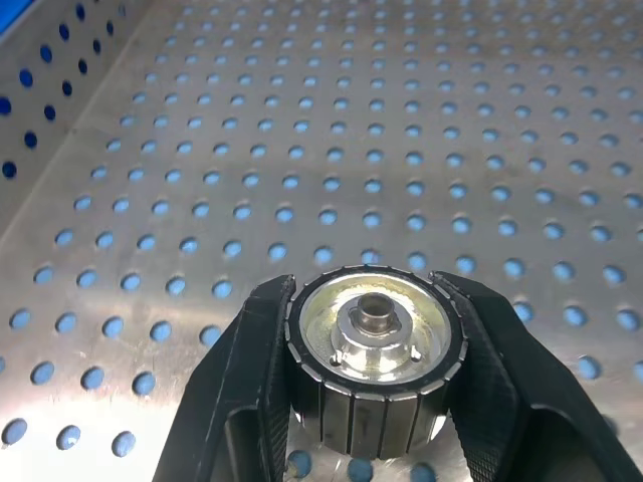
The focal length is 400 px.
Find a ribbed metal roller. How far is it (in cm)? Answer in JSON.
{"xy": [378, 343], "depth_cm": 7.3}
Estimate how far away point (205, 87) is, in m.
0.204
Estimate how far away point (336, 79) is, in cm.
20.3
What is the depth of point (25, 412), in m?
0.122
